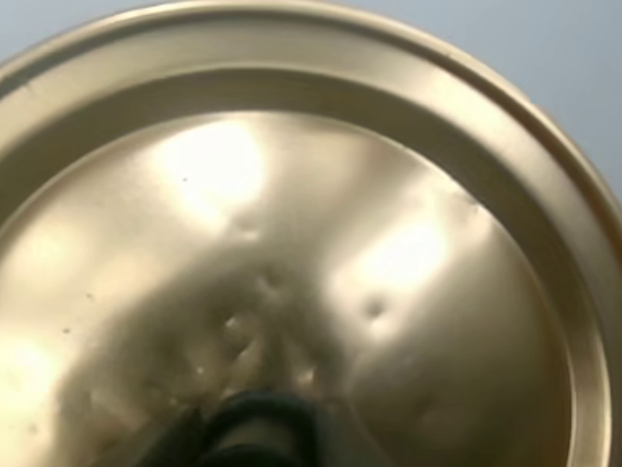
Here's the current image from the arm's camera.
Query: Order the point at (239, 466) and the point at (526, 59) by distance to the camera: which is closest? Tell me briefly.
Result: The point at (239, 466) sits closer.
Query: distance from camera to the point at (412, 7)? Answer in m. Tell me briefly.
Result: About 0.427 m.
Query: How far is the point at (621, 59) from the point at (497, 26)? Answer in m. Tell me briefly.
Result: Close to 0.114 m.
Query: What's the distance from my viewpoint to the point at (621, 59)? Answer in m. Tell me briefly.
Result: 0.485 m, roughly.
Query: What is the distance between the camera and the point at (572, 110)? Answer in m. Tell me briefly.
Result: Its depth is about 0.476 m.
